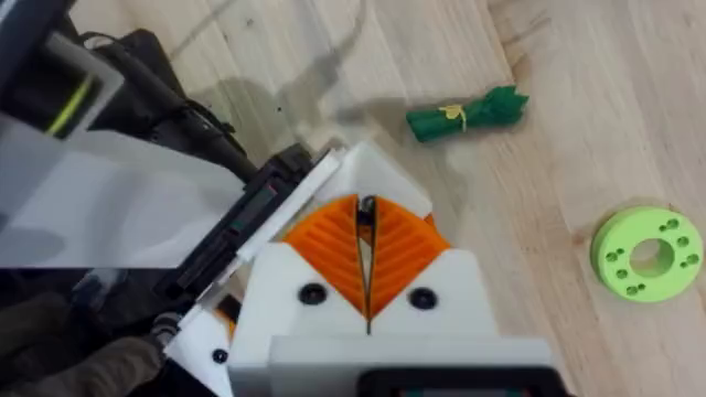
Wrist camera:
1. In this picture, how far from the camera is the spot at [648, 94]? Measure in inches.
14.0
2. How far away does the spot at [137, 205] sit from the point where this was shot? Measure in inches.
6.2
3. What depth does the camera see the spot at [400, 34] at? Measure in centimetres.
36.5
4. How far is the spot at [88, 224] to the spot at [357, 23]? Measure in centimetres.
29.0
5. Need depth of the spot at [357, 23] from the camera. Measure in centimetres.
36.6
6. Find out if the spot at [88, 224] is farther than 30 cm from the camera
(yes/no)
No
